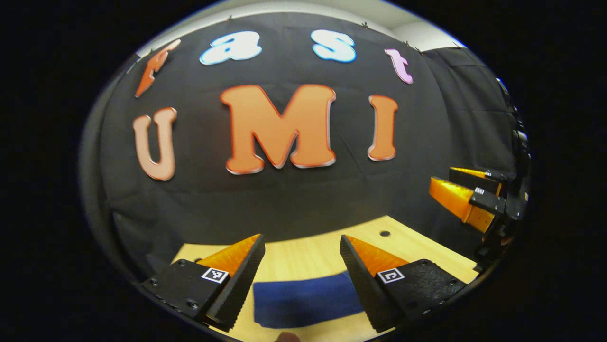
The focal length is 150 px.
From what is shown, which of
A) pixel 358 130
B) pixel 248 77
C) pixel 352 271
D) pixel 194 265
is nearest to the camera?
pixel 194 265

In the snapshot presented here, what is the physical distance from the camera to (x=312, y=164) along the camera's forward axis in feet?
1.74

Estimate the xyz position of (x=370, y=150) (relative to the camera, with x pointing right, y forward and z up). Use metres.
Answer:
(0.276, 0.577, 0.111)

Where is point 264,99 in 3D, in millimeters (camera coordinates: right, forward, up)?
(-123, 411, 266)

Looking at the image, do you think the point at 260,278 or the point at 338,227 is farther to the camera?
the point at 338,227

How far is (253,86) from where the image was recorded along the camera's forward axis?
38.7 cm

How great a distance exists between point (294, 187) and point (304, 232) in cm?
26.5

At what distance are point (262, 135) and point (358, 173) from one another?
0.41 meters

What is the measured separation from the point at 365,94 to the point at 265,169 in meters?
0.51

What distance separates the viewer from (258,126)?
17.09 inches

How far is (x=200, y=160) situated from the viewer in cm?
44.2

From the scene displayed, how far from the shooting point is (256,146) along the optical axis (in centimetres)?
46.3

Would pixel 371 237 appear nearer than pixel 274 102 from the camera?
No

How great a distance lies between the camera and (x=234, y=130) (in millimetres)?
422

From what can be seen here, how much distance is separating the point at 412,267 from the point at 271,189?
0.50m

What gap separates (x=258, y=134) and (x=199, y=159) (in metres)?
0.24

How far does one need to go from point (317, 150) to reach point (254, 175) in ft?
0.78

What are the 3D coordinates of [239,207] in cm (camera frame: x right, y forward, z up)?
(-24.1, 52.5, -14.1)

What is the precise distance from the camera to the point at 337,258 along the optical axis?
52.3cm

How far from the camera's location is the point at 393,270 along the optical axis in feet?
0.21

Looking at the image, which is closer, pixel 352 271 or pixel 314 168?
pixel 352 271

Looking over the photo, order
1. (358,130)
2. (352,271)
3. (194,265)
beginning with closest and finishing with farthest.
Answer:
(194,265), (352,271), (358,130)

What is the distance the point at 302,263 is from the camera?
508mm
